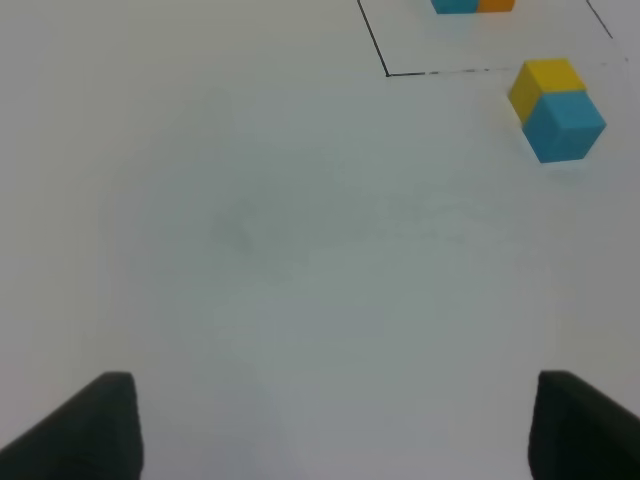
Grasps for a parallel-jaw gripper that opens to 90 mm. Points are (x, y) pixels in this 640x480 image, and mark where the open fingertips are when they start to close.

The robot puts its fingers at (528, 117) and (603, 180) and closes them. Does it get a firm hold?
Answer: No

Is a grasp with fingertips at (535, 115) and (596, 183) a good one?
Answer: No

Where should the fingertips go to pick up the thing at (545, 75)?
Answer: [[510, 84], [543, 162]]

